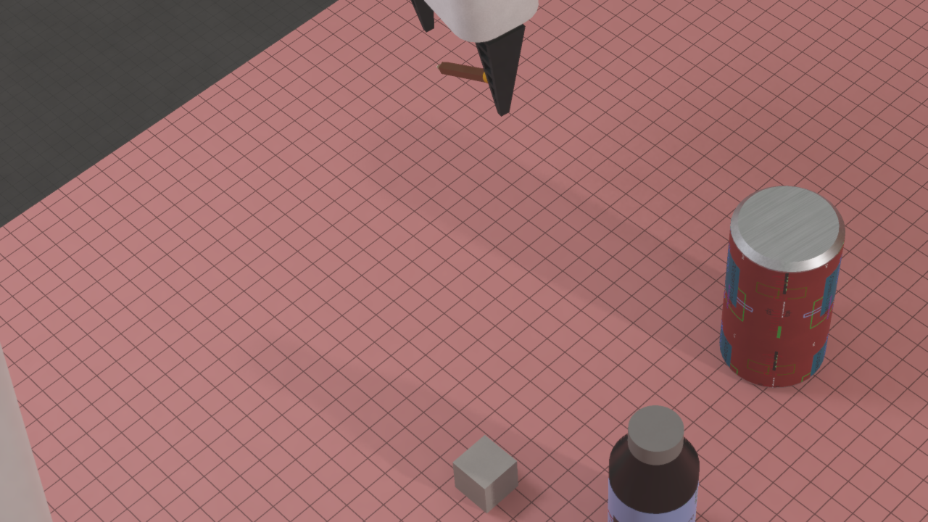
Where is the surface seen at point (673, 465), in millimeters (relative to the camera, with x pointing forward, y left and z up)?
(967, -113, -110)

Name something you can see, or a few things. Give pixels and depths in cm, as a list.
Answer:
- pencil (462,71): 107.7 cm
- bottle (653,470): 96.6 cm

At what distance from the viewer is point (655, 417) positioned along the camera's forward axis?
0.966m

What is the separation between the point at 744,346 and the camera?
3.573 ft

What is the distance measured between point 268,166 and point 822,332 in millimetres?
409

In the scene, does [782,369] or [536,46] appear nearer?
[782,369]

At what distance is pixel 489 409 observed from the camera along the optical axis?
3.656 ft

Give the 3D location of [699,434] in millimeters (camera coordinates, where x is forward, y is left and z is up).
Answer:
(1095, -144, -106)

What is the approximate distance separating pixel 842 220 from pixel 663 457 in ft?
0.624

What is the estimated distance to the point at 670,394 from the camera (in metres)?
1.114

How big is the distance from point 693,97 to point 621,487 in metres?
0.390

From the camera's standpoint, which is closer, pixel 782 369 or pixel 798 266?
pixel 798 266

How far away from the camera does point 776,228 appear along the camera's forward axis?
103.7 cm

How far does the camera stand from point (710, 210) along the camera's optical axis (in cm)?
120.8

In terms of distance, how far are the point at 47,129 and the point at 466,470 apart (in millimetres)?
1361

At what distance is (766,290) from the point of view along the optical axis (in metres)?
1.038

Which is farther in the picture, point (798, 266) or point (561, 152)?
point (561, 152)

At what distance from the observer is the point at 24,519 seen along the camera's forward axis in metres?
0.762
